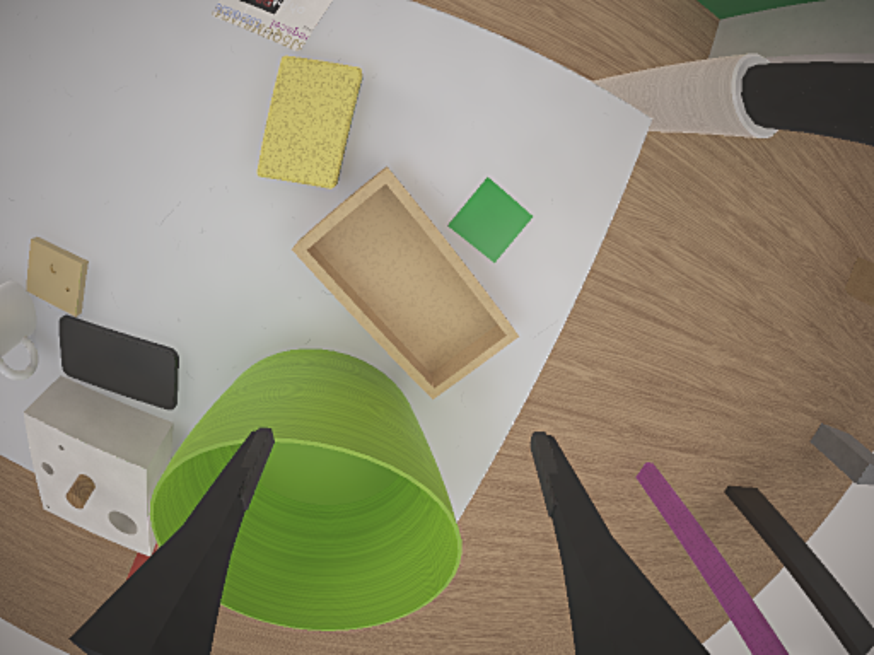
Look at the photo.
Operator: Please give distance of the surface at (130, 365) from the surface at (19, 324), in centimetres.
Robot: 13.6
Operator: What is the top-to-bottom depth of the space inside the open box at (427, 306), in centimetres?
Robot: 2.6
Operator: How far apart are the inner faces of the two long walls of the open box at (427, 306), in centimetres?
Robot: 7.6
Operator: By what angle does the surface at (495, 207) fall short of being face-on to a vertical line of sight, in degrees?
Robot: 0
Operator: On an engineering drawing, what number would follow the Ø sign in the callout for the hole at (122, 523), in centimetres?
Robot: 3.7
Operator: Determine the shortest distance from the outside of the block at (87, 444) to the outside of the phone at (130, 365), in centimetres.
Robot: 1.0
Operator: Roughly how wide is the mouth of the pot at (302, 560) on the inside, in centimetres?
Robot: 22.9
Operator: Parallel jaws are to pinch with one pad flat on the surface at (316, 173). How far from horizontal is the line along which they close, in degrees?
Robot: 90
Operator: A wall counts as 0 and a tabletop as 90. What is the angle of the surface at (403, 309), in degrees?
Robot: 90
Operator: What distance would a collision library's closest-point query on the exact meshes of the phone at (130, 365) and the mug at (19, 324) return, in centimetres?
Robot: 2.6
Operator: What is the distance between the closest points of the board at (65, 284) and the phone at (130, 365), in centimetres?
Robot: 0.7
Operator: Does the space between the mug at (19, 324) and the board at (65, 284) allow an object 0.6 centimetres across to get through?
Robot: Yes
